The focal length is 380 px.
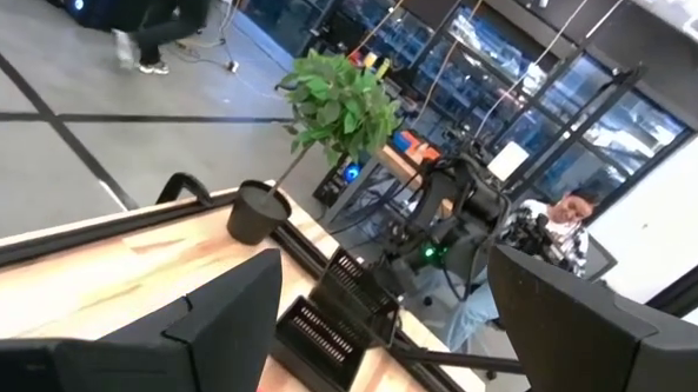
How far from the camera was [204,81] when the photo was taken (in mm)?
3610

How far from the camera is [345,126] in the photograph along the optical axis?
2.024 feet

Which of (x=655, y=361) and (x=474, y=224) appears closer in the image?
(x=655, y=361)

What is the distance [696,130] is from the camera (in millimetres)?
3957

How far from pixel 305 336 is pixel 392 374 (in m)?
0.23

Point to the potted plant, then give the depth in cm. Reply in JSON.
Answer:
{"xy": [336, 105], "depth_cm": 61.6}

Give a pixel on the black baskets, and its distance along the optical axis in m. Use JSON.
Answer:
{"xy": [336, 318], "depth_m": 0.700}

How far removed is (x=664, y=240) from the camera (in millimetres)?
4167

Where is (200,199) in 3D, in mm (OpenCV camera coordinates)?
(-305, 7, 785)

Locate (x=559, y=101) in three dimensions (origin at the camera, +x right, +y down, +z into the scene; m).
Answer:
(2.311, -1.033, 4.156)

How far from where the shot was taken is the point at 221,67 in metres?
4.17

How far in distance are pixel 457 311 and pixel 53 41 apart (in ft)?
10.60

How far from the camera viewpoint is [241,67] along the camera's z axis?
4.59 meters

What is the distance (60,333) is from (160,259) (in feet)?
0.63

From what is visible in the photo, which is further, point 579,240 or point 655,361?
point 579,240

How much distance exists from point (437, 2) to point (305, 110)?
4.33 meters

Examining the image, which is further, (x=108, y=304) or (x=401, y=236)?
(x=401, y=236)

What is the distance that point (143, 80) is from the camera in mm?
2912

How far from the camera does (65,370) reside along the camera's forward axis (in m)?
0.04
